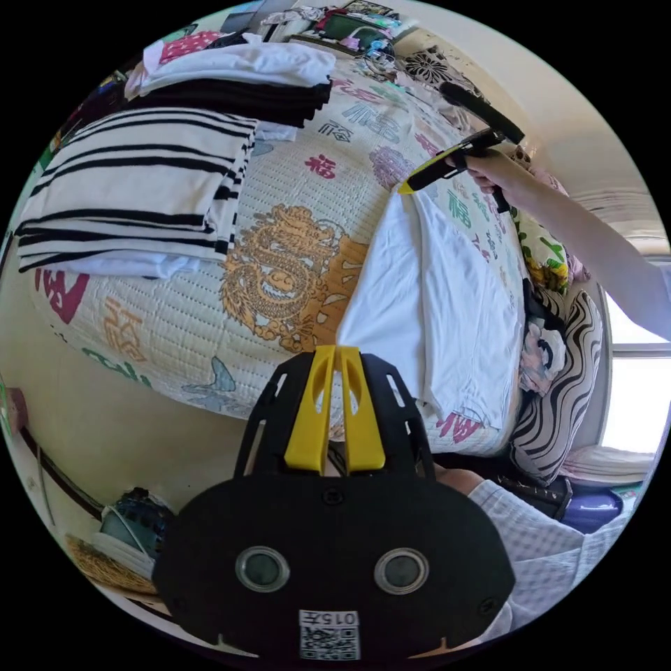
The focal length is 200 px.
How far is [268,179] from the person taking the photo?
0.178 metres

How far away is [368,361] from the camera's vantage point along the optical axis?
4.23 inches

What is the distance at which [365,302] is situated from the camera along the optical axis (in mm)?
222

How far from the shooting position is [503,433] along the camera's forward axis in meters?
0.477

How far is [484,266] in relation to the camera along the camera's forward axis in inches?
14.97

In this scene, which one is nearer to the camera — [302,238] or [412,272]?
[302,238]

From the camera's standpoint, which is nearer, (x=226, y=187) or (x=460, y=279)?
(x=226, y=187)

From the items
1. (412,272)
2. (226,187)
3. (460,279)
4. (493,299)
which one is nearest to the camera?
(226,187)

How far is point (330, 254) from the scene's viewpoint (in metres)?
0.212

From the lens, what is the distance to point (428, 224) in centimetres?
27.4

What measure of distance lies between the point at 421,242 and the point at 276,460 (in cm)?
32.4

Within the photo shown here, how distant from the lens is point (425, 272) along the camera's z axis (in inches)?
10.45

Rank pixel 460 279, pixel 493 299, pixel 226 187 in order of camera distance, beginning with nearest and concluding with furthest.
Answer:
pixel 226 187, pixel 460 279, pixel 493 299

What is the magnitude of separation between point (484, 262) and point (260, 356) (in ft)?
1.708

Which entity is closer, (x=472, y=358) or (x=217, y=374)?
(x=217, y=374)

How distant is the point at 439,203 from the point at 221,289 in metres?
0.434

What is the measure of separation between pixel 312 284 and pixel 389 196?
0.210 metres

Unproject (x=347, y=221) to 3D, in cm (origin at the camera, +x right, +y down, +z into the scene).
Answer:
(1.0, -15.1, 22.4)

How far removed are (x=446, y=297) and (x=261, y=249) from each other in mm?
285

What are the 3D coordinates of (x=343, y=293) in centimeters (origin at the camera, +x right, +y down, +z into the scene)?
(0.4, -5.3, 21.7)

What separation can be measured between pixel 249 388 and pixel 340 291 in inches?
5.46

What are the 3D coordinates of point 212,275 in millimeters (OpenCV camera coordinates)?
(-115, -59, 150)

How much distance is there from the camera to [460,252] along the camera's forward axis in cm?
33.1
